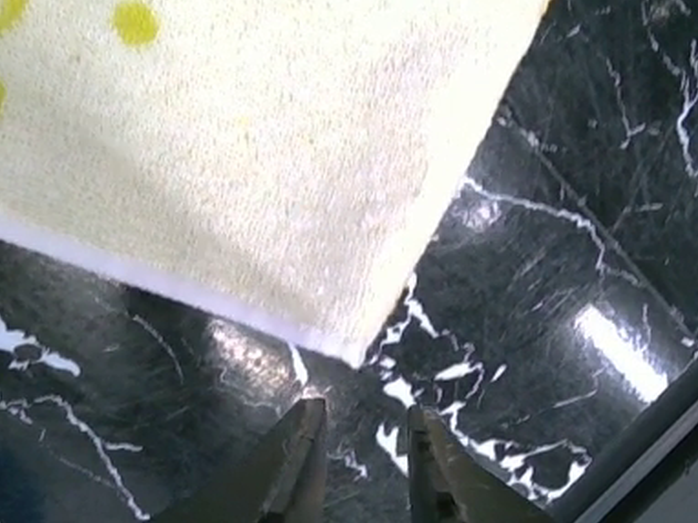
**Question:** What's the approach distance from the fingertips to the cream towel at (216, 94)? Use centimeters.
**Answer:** 7

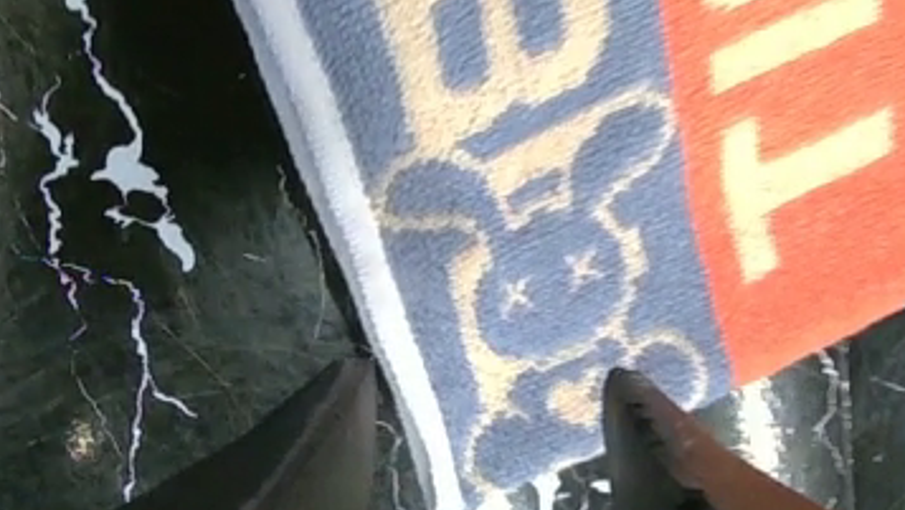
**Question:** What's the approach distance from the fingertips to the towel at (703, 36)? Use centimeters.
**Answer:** 7

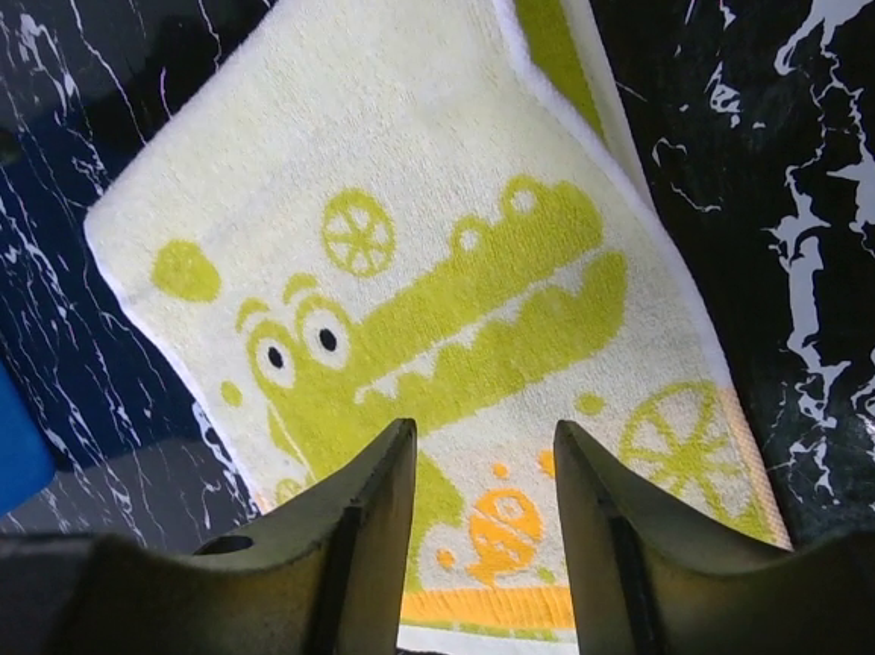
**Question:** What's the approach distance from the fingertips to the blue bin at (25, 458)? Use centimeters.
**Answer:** 14

